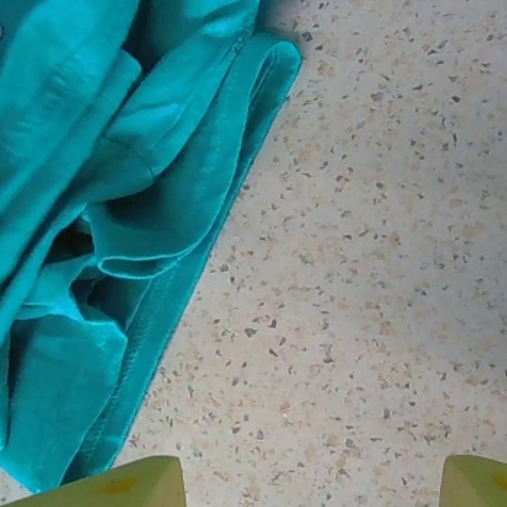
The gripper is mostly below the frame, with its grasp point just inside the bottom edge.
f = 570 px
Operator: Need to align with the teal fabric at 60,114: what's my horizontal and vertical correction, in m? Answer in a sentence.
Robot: Move the gripper 0.080 m to the left and 0.038 m up.
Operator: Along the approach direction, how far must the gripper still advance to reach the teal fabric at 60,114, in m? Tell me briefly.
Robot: Close to 0.117 m.
